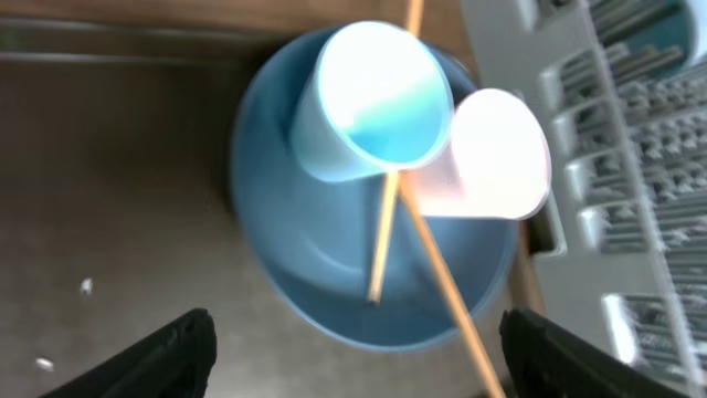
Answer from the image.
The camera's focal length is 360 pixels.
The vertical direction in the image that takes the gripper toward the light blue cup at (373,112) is up.
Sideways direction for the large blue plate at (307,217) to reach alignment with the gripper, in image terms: right.
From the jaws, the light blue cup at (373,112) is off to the right as seen in the photo.
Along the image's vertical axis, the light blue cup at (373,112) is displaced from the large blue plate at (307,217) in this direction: up.
